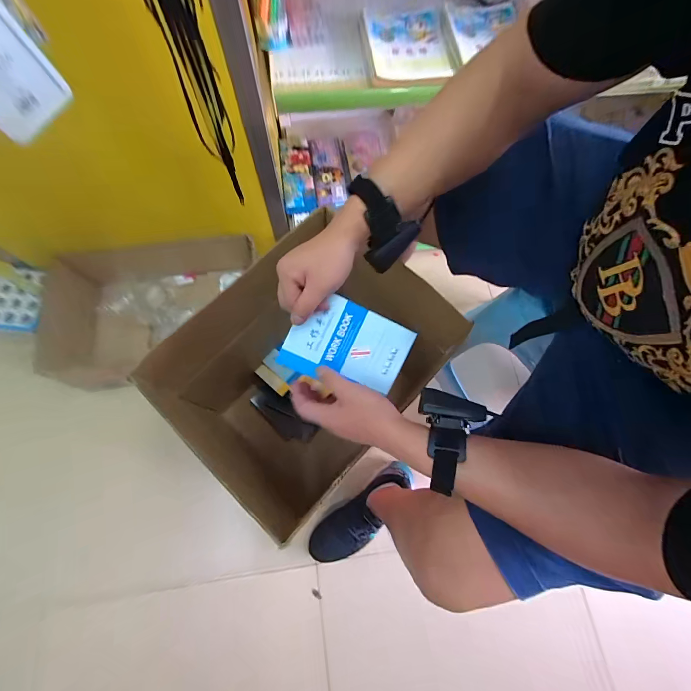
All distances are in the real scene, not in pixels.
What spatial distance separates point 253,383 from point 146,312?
349 mm

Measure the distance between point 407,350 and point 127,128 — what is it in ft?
1.887

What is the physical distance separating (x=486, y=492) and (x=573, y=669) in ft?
4.011

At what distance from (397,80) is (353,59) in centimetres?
9.6

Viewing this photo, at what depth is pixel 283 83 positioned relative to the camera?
590 mm

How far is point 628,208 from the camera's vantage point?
10.85 inches

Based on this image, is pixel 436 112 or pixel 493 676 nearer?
pixel 436 112

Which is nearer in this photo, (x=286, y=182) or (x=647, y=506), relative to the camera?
(x=647, y=506)

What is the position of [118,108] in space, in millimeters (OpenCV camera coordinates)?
(-346, -361, 510)

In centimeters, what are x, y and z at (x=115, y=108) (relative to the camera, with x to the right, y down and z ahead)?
(-35.0, -36.0, 51.0)

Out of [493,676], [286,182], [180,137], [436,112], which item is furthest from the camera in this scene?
[493,676]

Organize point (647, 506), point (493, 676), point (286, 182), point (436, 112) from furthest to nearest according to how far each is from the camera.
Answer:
1. point (493, 676)
2. point (286, 182)
3. point (436, 112)
4. point (647, 506)

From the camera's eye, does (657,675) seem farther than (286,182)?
Yes

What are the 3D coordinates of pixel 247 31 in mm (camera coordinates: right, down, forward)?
(-172, -551, 586)

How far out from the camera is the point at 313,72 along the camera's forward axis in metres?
0.603

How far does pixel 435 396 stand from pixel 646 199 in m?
0.246

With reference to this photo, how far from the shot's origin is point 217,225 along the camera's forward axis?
806 mm

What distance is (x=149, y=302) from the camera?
89.7 cm

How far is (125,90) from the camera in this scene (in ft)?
1.596

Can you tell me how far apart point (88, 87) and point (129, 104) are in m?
0.049

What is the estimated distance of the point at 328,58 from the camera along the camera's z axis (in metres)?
0.611

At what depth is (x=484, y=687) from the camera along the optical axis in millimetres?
938

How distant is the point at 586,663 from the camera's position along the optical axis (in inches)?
41.01
